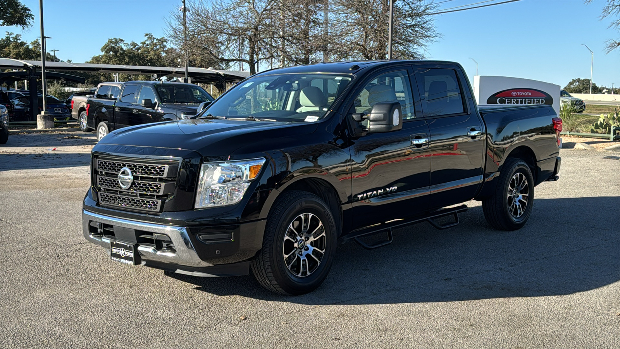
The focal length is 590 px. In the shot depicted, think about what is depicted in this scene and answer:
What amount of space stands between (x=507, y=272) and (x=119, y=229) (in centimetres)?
352

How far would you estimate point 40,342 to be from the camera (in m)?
3.88

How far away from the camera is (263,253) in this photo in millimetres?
4578

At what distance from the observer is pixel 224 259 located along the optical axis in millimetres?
4438

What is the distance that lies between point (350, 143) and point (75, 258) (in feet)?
9.76

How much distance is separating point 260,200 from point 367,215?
141 centimetres

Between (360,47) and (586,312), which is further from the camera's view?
(360,47)

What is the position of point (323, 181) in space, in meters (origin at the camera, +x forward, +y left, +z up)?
(5.09, -0.12, -0.06)

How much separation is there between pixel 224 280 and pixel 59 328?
5.07 feet

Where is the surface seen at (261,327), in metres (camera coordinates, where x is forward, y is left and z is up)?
(4.20, 0.35, -1.09)

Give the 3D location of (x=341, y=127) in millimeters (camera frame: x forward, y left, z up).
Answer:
(5293, -287, 423)

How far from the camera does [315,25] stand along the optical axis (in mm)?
27734

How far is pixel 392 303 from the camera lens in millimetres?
4723

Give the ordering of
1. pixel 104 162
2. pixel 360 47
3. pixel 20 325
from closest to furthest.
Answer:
1. pixel 20 325
2. pixel 104 162
3. pixel 360 47

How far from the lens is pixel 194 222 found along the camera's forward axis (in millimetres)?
4344

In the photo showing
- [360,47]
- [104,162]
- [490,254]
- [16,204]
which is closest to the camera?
[104,162]

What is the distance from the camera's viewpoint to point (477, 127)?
6.70m

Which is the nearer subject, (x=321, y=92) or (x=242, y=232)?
(x=242, y=232)

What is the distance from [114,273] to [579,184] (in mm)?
8841

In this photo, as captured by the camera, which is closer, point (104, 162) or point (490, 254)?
point (104, 162)

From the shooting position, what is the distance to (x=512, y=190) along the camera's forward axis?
731 cm

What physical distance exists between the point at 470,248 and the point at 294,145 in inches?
107

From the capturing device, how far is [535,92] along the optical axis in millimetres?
19875
